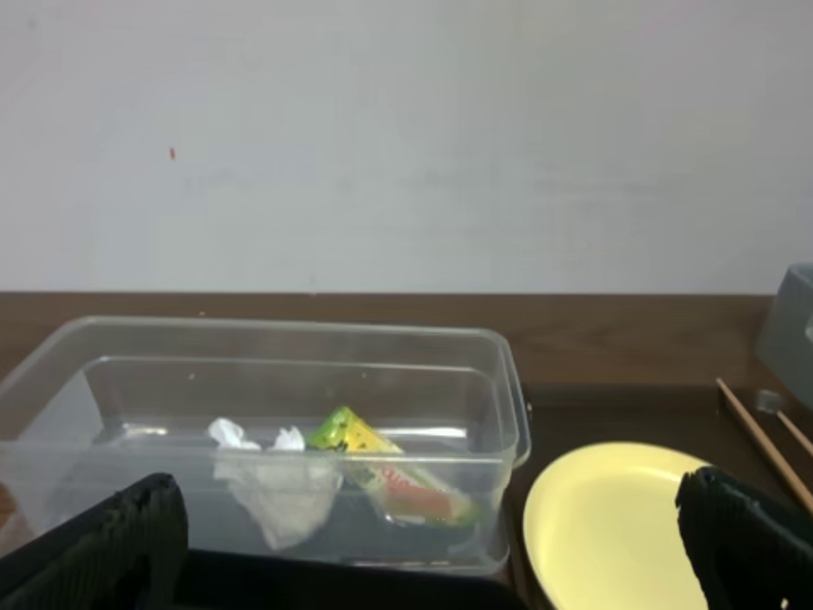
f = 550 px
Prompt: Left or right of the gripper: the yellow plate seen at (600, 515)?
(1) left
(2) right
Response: 2

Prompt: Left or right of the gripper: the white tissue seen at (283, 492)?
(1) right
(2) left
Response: 2

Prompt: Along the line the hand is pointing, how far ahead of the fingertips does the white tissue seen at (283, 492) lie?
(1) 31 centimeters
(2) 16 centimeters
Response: 2

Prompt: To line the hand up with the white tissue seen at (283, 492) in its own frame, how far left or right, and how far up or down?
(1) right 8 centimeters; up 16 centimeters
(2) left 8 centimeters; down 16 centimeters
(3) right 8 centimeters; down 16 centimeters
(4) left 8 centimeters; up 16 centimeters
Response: 2

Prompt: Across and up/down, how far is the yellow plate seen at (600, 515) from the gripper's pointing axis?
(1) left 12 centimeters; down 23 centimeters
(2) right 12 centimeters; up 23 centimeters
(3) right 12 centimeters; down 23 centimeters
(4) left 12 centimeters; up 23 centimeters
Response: 3

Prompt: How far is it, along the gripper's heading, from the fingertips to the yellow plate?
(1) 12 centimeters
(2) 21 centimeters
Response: 2

